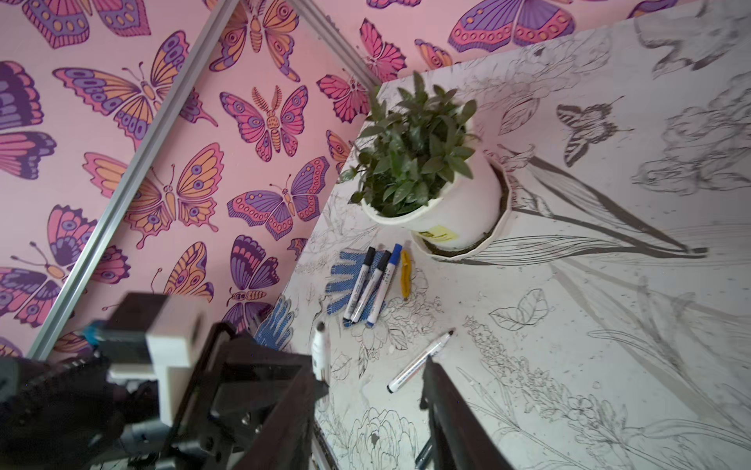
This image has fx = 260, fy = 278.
Prompt: You're trying to reach the black pen cap located at (387,253). Move left or right? Tell me briefly.
Response: Right, judging by the image.

Prompt: Estimate how much forward motion is left before the fingertips draw even with the black pen cap located at (387,253). Tell me briefly.
Response: 334 mm in the pointing direction.

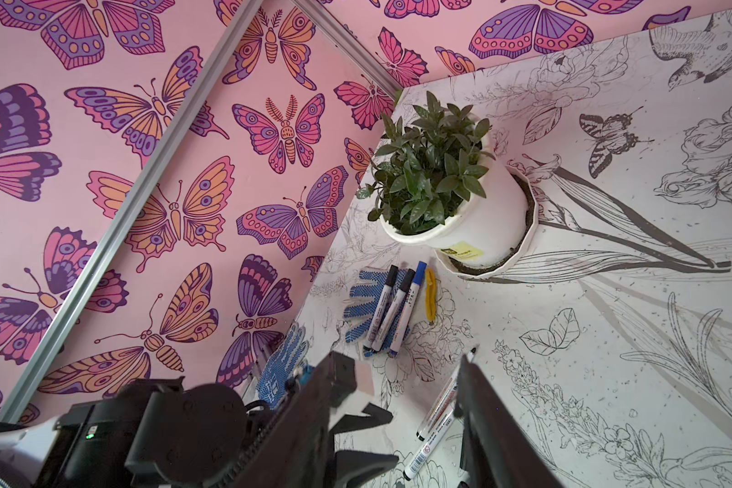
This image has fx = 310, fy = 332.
Prompt: You're trying to reach the black pen cap located at (411,272). Move left or right? Tell me briefly.
Response: Right, judging by the image.

Prompt: Estimate how much forward motion is left before the fingertips draw even with the black pen cap located at (411,272). Tell me briefly.
Response: 335 mm in the pointing direction.

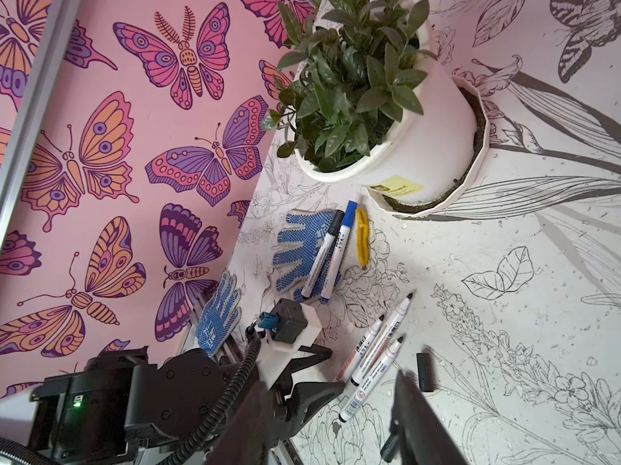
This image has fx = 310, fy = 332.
Prompt: You're trying to reach the blue cap located at (353,205). Move left or right? Tell me briefly.
Response: Right, judging by the image.

Prompt: Estimate how much forward motion is left before the fingertips draw even with the white pen located at (378,371). Tell me briefly.
Response: 182 mm in the pointing direction.

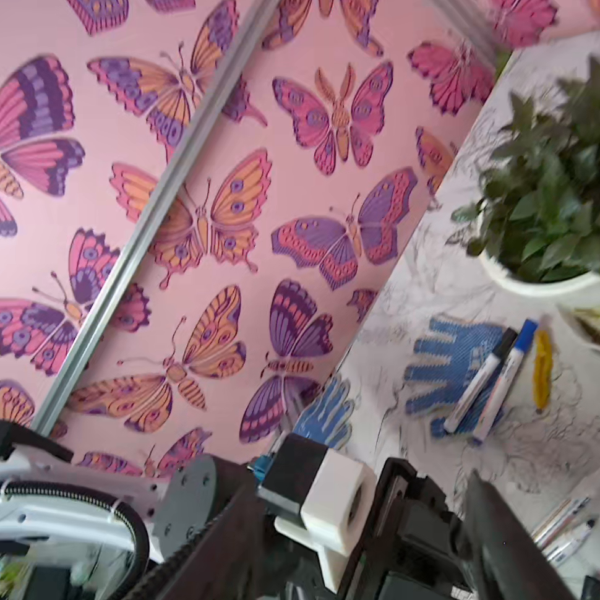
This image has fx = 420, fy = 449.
Prompt: You're trying to reach the pen cap located at (507,334). Move left or right? Tell me briefly.
Response: Right, judging by the image.

Prompt: Estimate how much forward motion is left before the fingertips draw even with the pen cap located at (507,334). Tell me briefly.
Response: 315 mm in the pointing direction.

